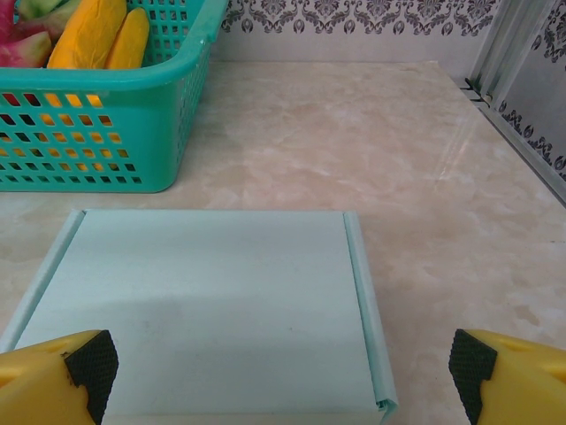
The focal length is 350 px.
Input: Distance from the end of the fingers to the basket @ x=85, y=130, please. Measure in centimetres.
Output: 17.6 cm
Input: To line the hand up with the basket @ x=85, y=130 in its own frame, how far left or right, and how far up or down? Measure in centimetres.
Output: left by 11.3 cm, up by 3.1 cm
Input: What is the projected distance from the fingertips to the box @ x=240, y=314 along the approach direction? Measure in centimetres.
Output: 4.5 cm
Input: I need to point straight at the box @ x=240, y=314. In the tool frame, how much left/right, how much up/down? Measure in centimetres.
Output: left by 1.8 cm, down by 2.8 cm
